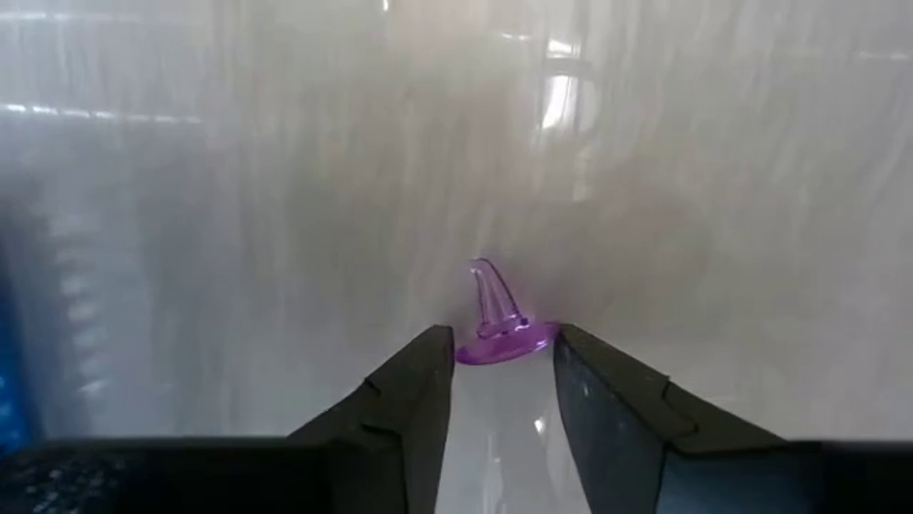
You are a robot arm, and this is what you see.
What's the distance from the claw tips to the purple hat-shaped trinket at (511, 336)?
0.2 inches
